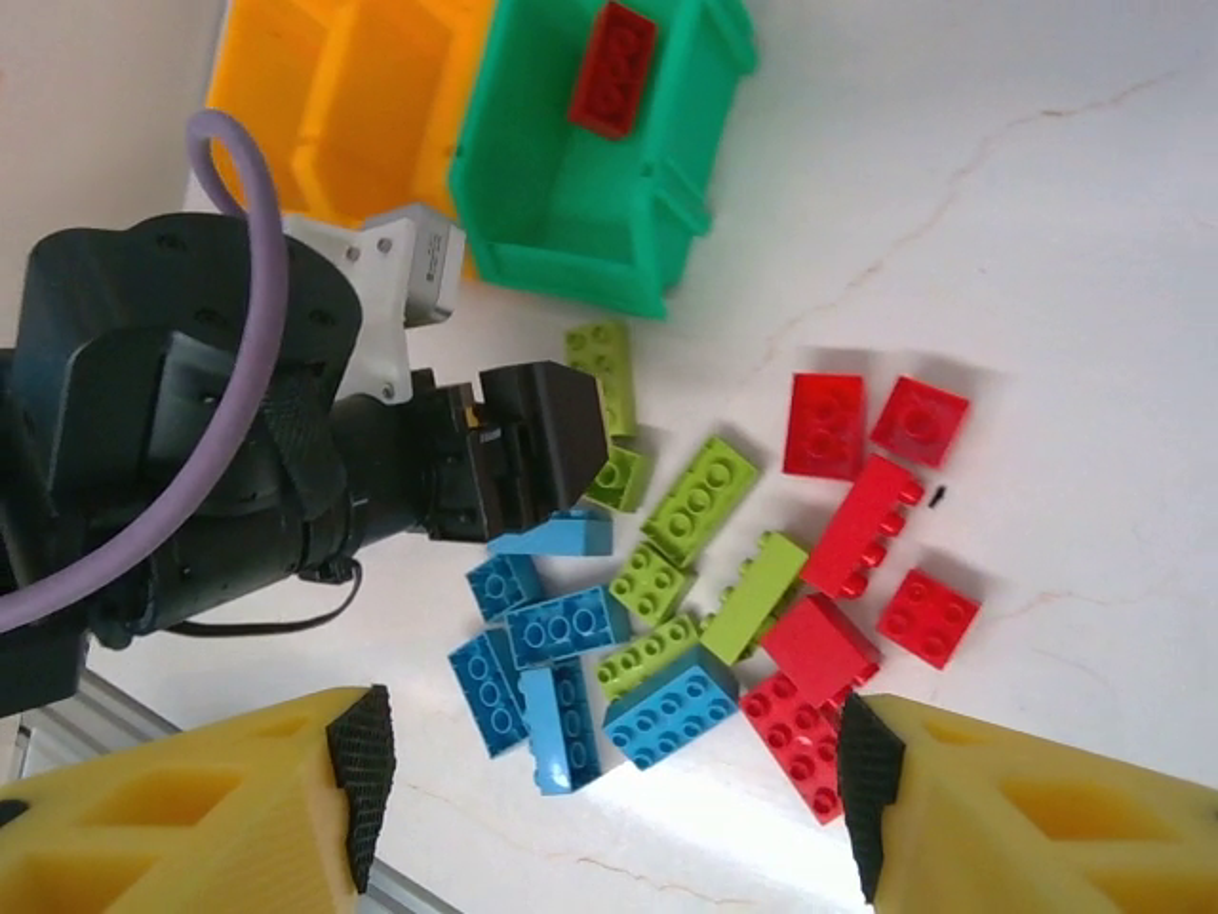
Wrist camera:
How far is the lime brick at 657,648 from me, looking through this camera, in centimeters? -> 37.8 cm
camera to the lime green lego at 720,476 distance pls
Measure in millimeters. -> 377 mm
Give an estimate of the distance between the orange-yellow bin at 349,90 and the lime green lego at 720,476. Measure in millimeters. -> 326 mm
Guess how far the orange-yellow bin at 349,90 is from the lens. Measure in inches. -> 17.8 in
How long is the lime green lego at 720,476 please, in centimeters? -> 6.4 cm
